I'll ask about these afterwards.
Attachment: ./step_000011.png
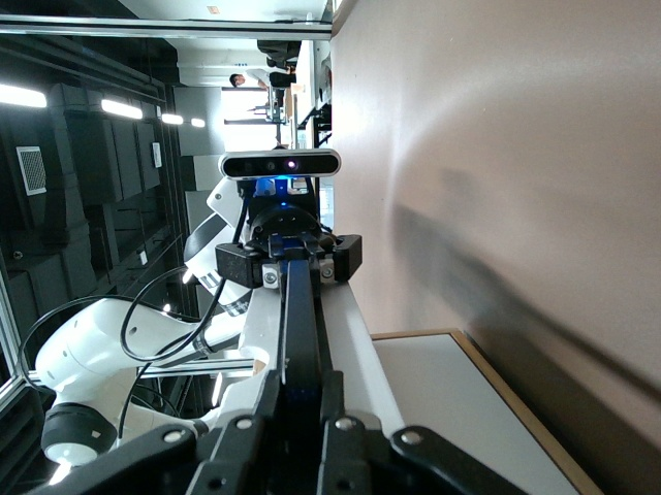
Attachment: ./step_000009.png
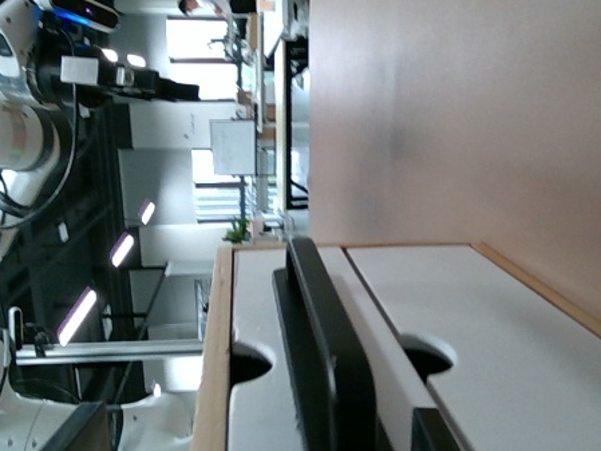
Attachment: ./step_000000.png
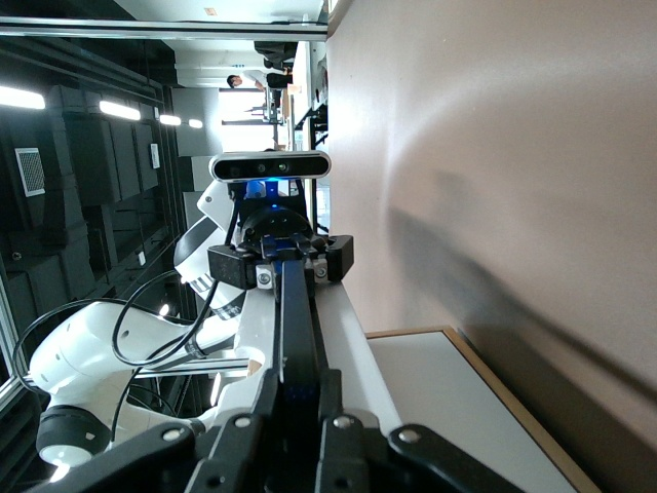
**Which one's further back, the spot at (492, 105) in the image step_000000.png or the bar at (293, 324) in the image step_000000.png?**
The spot at (492, 105) in the image step_000000.png

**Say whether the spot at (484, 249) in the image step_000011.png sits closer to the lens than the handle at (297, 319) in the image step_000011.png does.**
No

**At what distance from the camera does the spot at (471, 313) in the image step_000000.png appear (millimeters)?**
402 mm

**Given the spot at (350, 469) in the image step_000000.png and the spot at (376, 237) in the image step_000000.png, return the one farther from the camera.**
The spot at (376, 237) in the image step_000000.png

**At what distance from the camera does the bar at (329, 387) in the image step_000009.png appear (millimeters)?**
158 mm

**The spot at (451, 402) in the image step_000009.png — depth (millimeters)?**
192 mm

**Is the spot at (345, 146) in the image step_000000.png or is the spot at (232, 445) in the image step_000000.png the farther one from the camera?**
The spot at (345, 146) in the image step_000000.png

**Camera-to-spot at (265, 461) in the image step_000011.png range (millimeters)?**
115 mm

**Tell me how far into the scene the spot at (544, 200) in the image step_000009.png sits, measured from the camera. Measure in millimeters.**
325 mm

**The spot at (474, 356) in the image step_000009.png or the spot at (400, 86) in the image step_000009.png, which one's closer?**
The spot at (474, 356) in the image step_000009.png

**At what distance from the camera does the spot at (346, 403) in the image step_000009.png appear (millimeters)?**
154 mm

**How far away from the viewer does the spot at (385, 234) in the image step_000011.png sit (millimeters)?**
749 mm

